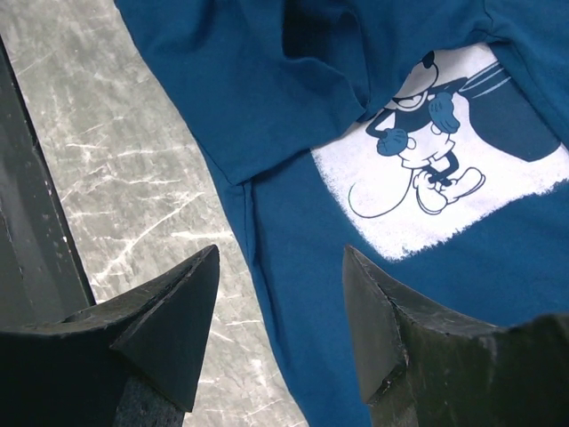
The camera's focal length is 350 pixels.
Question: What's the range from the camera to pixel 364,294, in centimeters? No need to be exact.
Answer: 10 centimeters

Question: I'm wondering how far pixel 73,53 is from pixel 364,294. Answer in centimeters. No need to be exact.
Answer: 40 centimeters

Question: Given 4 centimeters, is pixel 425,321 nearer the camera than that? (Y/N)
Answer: N

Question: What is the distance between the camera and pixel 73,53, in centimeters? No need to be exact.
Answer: 36 centimeters

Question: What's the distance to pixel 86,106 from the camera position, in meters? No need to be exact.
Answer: 0.35 meters

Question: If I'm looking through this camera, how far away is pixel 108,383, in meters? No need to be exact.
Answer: 0.06 meters

